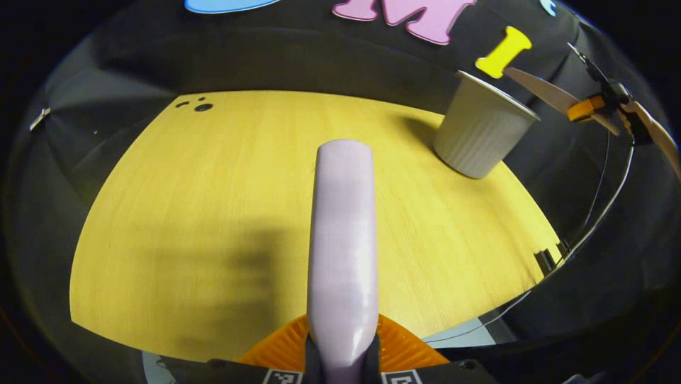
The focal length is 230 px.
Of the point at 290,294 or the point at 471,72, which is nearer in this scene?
the point at 290,294

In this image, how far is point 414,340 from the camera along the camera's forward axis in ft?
0.283

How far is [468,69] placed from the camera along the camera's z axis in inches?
20.22

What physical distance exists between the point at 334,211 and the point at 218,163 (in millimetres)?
329

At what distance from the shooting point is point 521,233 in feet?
1.297

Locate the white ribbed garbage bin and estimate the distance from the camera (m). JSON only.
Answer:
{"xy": [482, 127], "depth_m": 0.387}

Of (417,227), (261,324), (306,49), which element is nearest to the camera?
(261,324)

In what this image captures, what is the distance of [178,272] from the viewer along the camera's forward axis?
0.698 ft

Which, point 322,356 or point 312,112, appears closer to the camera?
point 322,356

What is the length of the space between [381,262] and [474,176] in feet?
1.211

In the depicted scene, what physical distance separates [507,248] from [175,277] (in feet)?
1.834

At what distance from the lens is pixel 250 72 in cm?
54.8

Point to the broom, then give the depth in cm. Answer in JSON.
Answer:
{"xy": [342, 237], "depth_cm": 11.4}

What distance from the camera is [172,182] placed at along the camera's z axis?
1.019 feet

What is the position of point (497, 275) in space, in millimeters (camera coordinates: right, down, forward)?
(275, 157, 299)

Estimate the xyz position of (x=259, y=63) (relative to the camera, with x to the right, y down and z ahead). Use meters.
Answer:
(-0.227, -0.425, 0.526)

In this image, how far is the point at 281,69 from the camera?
0.556m

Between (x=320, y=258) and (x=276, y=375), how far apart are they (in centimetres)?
6.8

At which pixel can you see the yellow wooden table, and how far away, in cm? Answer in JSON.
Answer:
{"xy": [185, 223], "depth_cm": 26.5}

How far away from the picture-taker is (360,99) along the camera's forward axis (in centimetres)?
67.1
